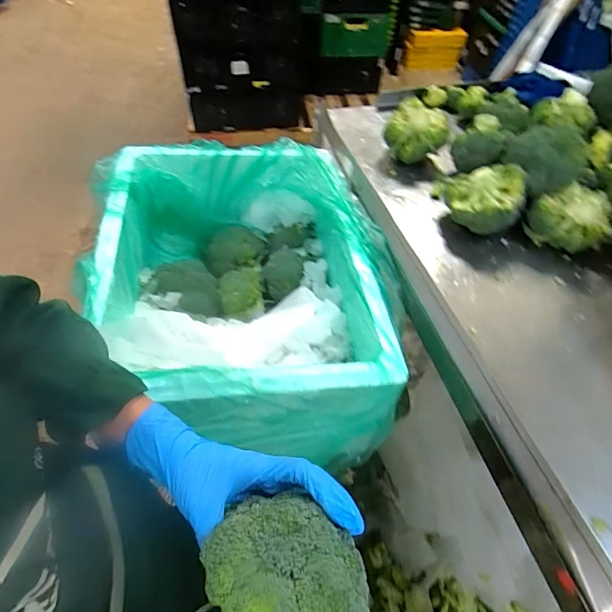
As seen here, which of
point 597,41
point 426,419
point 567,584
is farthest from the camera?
point 597,41

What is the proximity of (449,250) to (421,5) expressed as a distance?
1480 millimetres

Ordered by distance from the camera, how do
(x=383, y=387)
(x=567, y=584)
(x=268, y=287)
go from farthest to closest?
1. (x=268, y=287)
2. (x=383, y=387)
3. (x=567, y=584)

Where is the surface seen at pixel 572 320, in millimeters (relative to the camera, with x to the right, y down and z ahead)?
(374, 20, 571)

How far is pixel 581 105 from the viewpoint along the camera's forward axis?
2.141ft

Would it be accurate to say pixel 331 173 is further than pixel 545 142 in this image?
Yes

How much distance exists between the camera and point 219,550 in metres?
0.264

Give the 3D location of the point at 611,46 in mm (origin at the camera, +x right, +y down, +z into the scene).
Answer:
(863, -732, 1146)

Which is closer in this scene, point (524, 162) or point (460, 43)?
point (524, 162)

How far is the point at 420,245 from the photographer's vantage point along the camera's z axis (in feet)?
2.144

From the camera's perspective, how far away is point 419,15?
1.668 m

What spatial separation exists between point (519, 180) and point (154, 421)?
57.1 centimetres

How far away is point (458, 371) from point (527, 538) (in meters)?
0.192

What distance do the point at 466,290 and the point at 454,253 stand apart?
0.074m

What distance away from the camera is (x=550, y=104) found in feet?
2.197

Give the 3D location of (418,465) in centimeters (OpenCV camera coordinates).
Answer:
(25.5, 36.3, 92.1)

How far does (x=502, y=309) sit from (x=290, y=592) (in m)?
0.478

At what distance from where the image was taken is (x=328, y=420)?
0.570m

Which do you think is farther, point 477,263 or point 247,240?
point 247,240

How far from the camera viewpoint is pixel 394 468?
37.66 inches

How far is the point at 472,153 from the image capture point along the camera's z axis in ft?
2.198

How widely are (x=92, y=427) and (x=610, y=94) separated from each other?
34.90 inches

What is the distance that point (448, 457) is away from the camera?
88.6cm
